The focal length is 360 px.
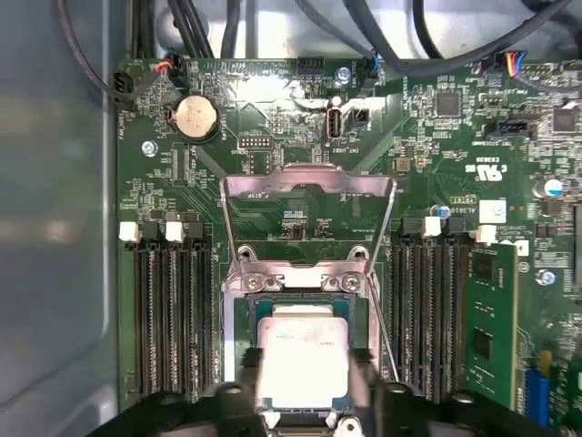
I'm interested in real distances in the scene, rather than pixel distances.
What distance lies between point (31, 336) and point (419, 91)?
192 mm

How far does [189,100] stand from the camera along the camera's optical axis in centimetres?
17.0

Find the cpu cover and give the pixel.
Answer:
(309,185)

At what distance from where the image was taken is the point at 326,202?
6.95 inches

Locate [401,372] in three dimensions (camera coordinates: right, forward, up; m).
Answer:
(0.055, 0.176, -0.073)

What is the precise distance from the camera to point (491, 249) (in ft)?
0.506

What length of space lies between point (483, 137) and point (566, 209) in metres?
0.055

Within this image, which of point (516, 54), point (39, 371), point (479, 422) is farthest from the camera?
point (516, 54)

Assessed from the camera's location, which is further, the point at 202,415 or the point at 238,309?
the point at 238,309

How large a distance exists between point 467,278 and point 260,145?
11.7 cm

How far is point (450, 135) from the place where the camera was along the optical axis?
177 mm

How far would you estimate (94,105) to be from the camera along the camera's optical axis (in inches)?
6.32

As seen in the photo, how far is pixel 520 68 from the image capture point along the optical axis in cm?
17.6

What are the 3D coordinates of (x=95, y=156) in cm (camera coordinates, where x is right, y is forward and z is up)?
(-8.8, 16.3, 3.0)

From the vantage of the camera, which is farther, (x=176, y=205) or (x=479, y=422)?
(x=176, y=205)

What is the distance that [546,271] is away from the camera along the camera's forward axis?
0.176 meters

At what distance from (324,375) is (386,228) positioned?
0.249 feet

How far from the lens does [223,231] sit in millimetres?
176
